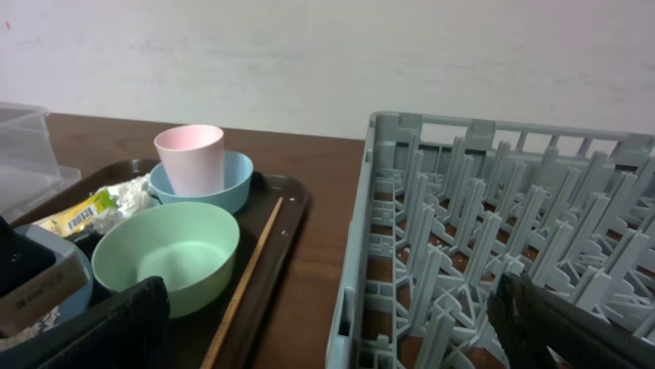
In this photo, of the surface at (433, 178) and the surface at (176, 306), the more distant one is the surface at (433, 178).
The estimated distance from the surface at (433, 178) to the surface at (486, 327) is 23.1 centimeters.
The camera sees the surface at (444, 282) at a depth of 30.0 centimeters.
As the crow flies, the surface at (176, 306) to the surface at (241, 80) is 44.5 centimeters.
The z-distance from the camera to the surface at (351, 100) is 58.0 centimeters.
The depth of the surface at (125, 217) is 33.4 centimeters.
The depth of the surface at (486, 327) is 25.6 centimeters.
